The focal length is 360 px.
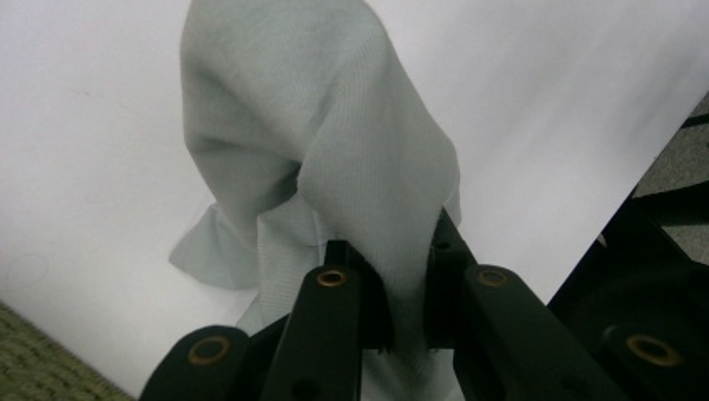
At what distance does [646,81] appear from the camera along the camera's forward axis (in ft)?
1.001

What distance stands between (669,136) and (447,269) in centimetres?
34.5

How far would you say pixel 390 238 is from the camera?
0.078 m

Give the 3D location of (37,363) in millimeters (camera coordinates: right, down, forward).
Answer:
(-229, 118, 261)

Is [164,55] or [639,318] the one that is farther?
[639,318]

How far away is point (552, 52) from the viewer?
300mm

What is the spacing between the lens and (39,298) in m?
0.282

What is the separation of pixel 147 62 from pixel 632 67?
0.398m

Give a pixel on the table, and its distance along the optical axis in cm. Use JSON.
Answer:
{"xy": [92, 126], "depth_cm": 28.1}

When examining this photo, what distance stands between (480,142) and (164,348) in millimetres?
305

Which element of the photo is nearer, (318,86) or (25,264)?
(318,86)

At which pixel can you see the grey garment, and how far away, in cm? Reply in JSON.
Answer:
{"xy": [335, 142], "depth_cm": 7.2}

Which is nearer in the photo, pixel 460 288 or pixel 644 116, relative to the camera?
pixel 460 288

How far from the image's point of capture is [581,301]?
371 millimetres

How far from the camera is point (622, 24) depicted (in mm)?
303

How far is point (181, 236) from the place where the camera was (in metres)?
0.287

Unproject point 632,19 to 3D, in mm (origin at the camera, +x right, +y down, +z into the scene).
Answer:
(234, -153, 303)

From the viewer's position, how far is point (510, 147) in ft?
0.985

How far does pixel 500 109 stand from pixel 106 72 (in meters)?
0.316
